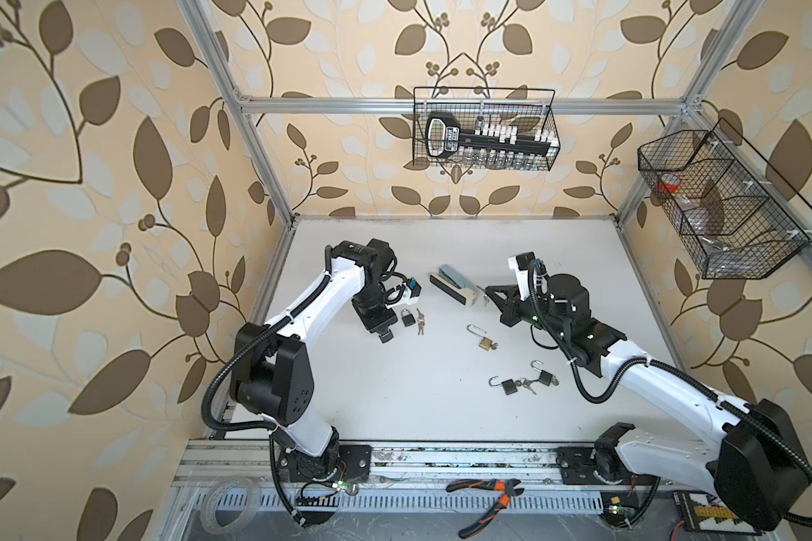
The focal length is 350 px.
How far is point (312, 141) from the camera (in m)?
1.041
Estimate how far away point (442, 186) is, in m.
1.162
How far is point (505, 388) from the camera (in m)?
0.853
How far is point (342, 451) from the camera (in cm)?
76.5
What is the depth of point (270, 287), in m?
1.096
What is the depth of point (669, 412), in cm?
49.5
